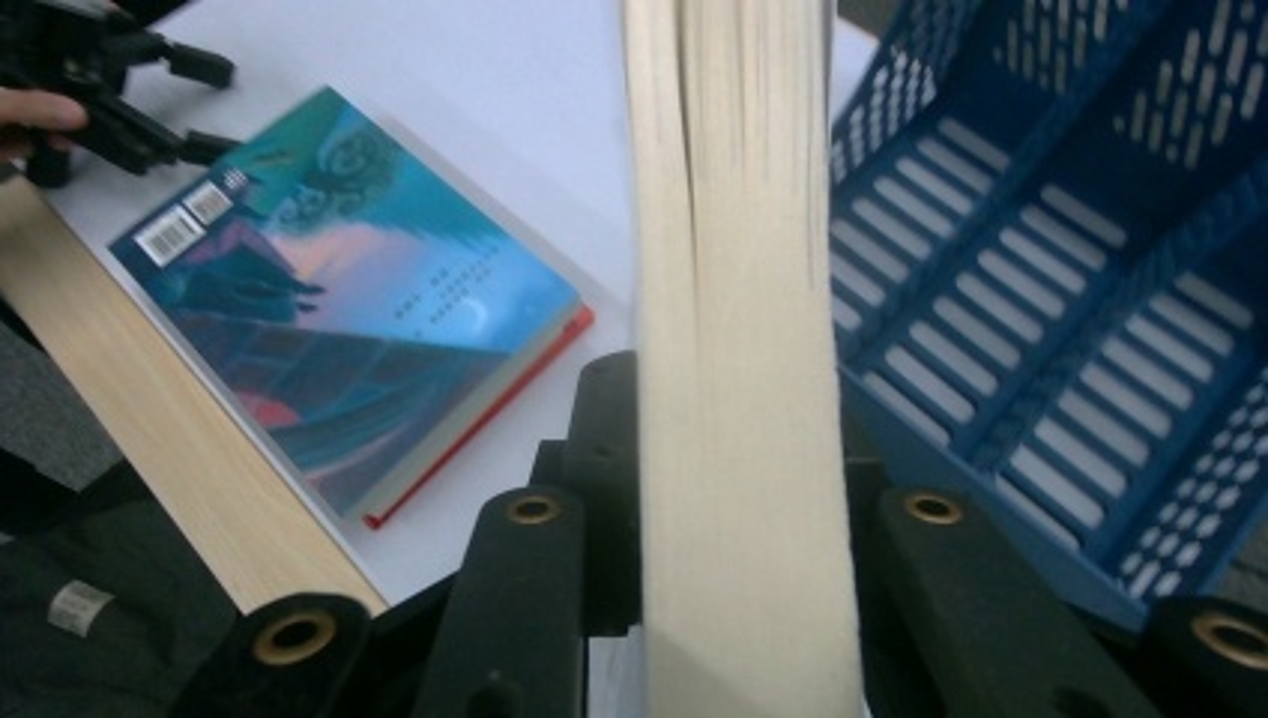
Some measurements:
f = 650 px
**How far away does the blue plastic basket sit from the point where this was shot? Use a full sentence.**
The blue plastic basket has a depth from the camera of 417 millimeters.

